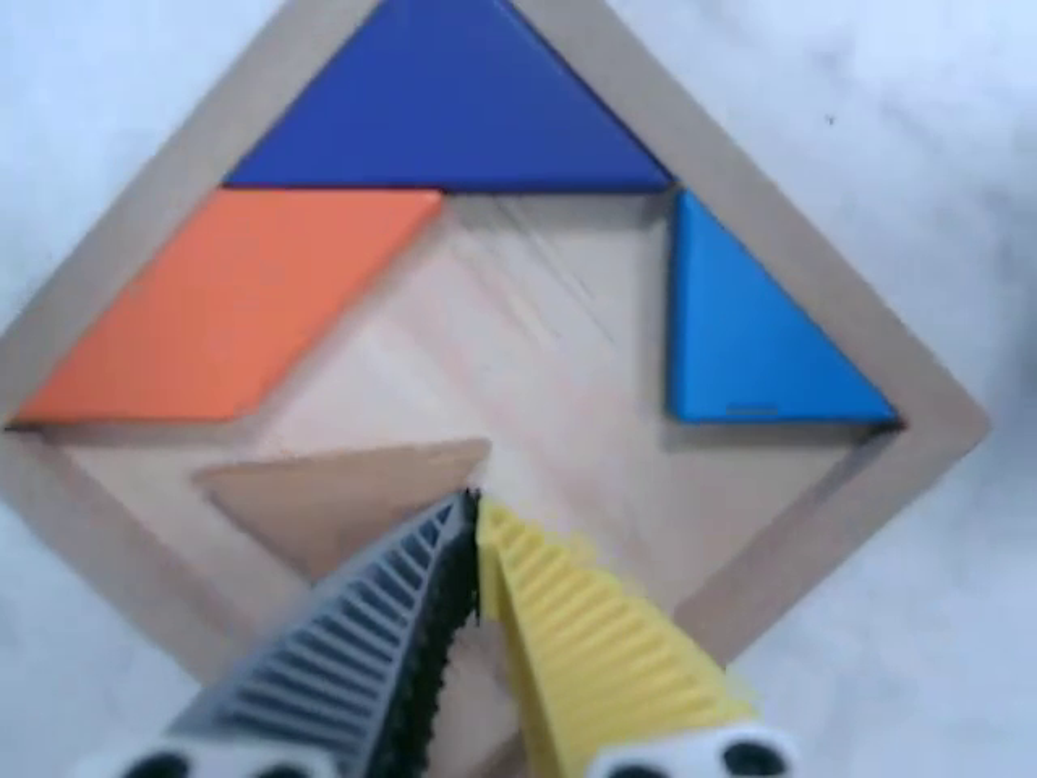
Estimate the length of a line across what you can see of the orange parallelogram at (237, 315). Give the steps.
Actual span ~ 2.7 cm
Edge pixels: (166, 248), (292, 367)
Span in the image = sqrt((292 - 166)**2 + (367 - 248)**2) = 173 px
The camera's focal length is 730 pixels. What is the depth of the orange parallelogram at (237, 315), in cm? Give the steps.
Distance from the camera = focal length * actual span / span in the image = 730 * 2.7 / 173 = 11.4 cm
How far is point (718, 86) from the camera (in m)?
0.121
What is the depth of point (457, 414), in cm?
12.7
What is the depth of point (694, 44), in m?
0.121
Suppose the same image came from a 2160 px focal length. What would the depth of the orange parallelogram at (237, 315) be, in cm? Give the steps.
Distance from the camera = focal length * actual span / span in the image = 2160 * 2.7 / 173 = 33.7 cm
